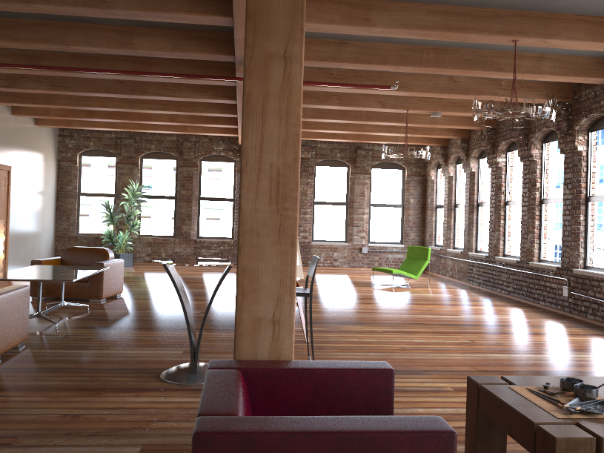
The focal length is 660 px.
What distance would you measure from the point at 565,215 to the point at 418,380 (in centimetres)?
546

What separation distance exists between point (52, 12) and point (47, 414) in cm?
381

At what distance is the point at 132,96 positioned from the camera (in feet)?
34.1

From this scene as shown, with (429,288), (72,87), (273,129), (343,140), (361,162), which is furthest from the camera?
(361,162)

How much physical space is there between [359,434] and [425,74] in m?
7.82

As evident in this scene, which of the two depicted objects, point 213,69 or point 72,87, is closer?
point 213,69

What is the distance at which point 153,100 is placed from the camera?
38.7 ft

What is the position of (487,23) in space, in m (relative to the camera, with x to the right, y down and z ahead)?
(1.80, -1.98, 6.30)

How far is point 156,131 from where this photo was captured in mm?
14790

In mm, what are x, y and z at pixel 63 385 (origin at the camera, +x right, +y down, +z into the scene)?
(-1748, 1162, 4888)

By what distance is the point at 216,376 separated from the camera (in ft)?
9.23

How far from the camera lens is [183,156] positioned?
16.5 meters

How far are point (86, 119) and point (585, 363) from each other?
34.7 ft

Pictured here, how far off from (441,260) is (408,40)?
8.90 meters

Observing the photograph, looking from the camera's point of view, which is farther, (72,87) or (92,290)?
(72,87)

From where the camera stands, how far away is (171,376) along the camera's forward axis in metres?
5.07

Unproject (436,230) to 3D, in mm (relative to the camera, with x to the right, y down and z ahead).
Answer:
(3424, 94, 16668)

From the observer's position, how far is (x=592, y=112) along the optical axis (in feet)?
29.1

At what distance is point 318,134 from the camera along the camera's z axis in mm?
15012

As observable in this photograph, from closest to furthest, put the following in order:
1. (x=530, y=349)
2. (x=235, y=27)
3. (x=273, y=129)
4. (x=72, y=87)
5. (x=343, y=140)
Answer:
(x=273, y=129) < (x=235, y=27) < (x=530, y=349) < (x=72, y=87) < (x=343, y=140)

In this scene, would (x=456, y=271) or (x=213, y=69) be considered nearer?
(x=213, y=69)

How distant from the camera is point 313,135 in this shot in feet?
49.2

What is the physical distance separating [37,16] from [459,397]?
590 centimetres
